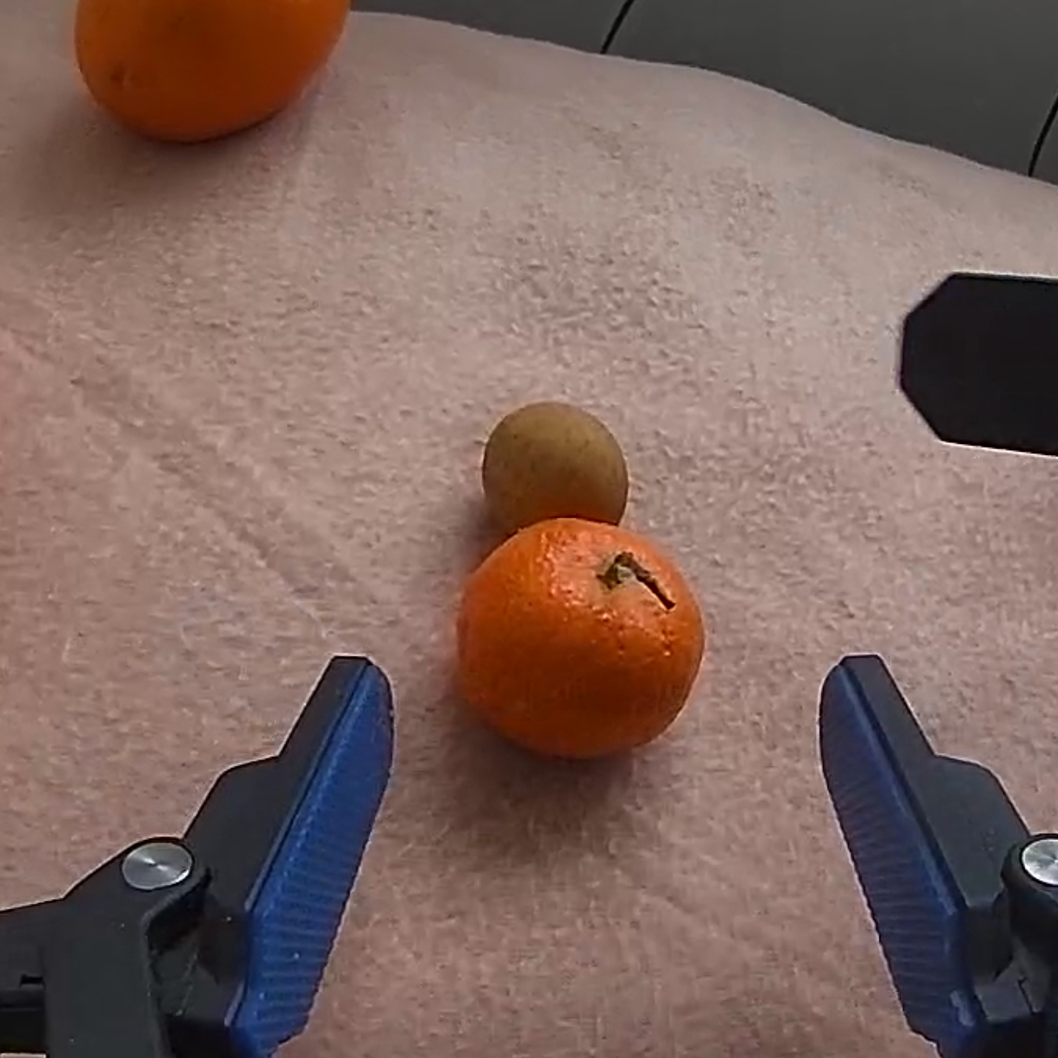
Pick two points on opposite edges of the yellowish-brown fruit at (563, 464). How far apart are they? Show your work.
True size ≈ 2.5 cm
Opposite edges: (480, 472), (624, 459)
Size in the image = √((624 - 480)² + (472 - 459)²) = 145 px
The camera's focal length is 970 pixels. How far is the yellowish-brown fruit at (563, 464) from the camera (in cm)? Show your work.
Distance = focal length · true size / size in the image = 970 · 2.5 / 145 = 16.7 cm
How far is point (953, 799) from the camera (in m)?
0.086
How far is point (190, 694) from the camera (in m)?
0.131
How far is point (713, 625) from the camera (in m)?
0.167
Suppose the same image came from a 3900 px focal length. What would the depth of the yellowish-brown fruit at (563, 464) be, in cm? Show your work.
Distance = focal length · true size / size in the image = 3900 · 2.5 / 145 = 67.2 cm
